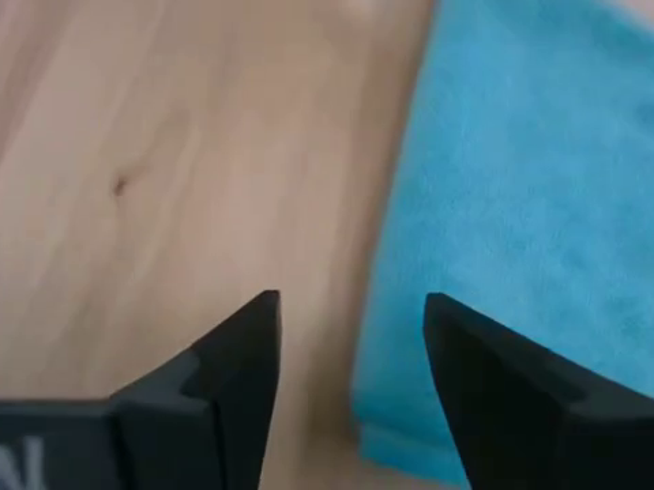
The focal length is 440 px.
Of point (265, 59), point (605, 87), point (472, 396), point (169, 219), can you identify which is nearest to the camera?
point (472, 396)

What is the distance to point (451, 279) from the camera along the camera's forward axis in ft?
0.44

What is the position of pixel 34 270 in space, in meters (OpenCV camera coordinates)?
(-0.073, 0.006, 0.106)

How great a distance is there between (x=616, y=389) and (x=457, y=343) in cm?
2.8

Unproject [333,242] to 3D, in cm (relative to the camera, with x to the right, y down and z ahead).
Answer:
(0.2, -0.1, 13.5)

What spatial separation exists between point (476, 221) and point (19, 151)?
0.440 feet

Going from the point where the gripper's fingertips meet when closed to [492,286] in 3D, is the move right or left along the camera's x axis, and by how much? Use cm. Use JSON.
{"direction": "right", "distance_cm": 4.6}

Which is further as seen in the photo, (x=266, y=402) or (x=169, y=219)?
(x=169, y=219)

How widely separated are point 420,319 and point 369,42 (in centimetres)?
10.3

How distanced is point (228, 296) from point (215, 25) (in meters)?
0.09

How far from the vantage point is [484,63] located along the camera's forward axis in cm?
16.4

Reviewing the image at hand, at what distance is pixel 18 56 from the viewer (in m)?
0.12

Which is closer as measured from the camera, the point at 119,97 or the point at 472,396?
the point at 472,396

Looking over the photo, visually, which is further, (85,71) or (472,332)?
(85,71)

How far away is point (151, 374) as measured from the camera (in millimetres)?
65

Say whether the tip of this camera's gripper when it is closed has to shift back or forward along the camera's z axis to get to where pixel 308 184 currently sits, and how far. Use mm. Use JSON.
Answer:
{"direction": "forward", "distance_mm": 29}

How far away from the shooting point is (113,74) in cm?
12.7

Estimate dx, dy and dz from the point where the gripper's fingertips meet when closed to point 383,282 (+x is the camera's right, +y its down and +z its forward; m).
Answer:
(0.011, -0.008, 0.023)

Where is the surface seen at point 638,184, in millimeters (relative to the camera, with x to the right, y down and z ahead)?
(120, -23, 175)

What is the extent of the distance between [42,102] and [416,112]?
4.52 inches

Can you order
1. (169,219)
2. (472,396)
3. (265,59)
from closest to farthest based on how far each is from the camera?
(472,396)
(169,219)
(265,59)

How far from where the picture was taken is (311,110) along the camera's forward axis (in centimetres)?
14.7

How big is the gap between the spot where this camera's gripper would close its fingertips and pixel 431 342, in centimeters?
2.0

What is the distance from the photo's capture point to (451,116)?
15.3 centimetres

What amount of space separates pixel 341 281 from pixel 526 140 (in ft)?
0.29

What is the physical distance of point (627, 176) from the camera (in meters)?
0.17

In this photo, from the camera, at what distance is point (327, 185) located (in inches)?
5.53
